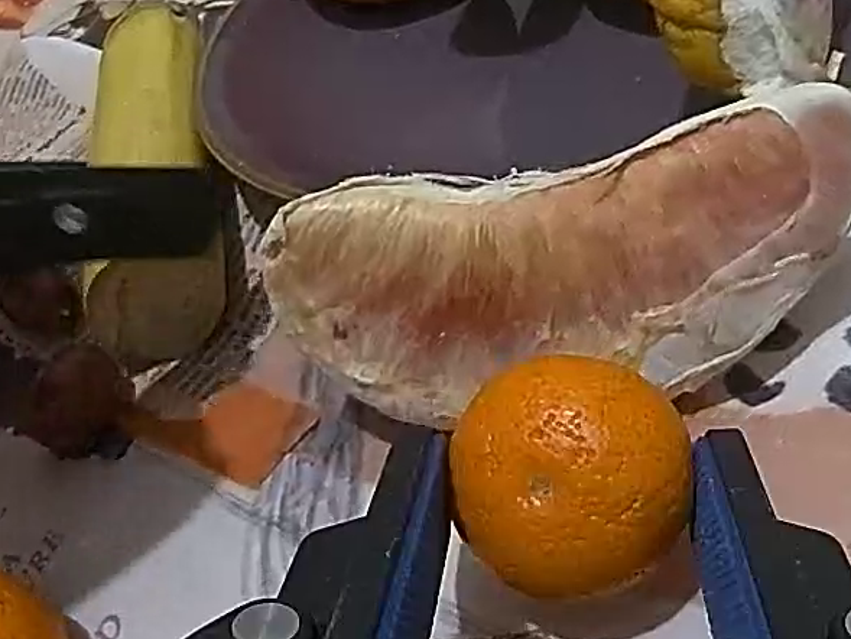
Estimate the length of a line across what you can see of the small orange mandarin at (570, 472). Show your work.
Physical size ≈ 3.3 cm
Endpoints: (559, 355), (583, 598)
Size in the image = √((583 - 559)² + (598 - 355)²) = 244 px
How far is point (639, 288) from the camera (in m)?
0.143
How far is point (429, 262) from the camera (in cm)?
14.3
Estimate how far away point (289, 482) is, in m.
0.158
